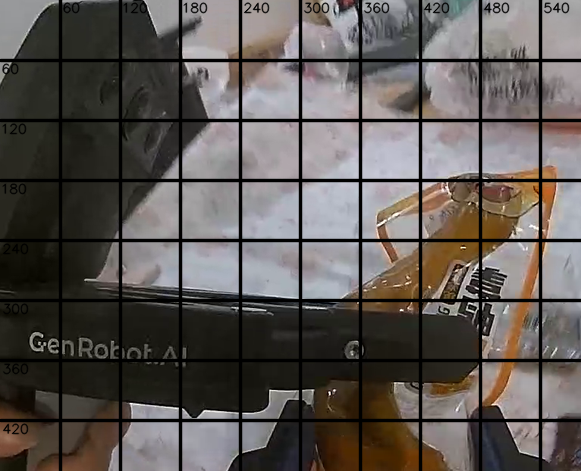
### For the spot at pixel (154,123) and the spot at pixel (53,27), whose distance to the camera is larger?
Looks like the spot at pixel (154,123).

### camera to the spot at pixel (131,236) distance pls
It's 506 millimeters away.

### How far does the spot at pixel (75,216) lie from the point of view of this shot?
It's 128 millimeters away.

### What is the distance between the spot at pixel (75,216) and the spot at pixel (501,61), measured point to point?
Around 422 millimeters.

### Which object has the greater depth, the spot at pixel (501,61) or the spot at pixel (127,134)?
The farther one is the spot at pixel (501,61).

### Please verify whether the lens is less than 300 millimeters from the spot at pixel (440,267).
Yes.

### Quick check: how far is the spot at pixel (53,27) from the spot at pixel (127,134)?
That's roughly 49 millimeters.

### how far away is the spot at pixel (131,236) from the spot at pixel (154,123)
365 millimeters

